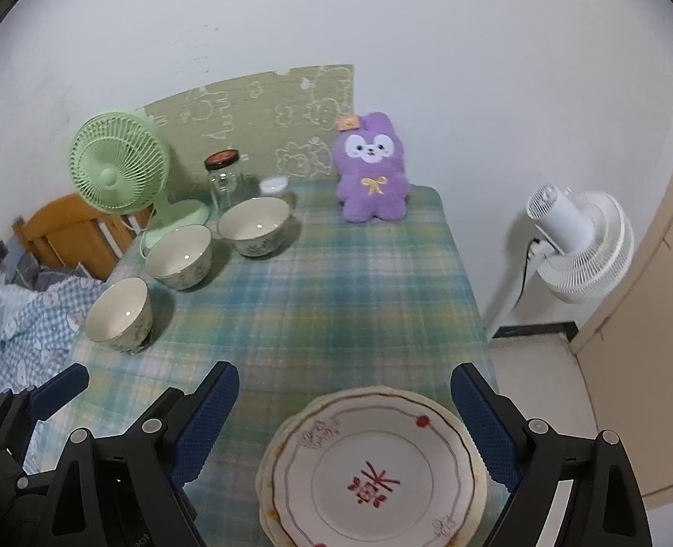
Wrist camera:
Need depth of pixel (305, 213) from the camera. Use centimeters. 57.0 cm
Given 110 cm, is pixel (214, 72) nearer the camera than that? yes
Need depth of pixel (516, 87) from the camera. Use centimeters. 43.3 cm
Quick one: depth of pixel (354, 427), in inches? 9.7 in
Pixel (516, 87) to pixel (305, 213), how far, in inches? 21.4 in
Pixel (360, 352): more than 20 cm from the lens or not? yes
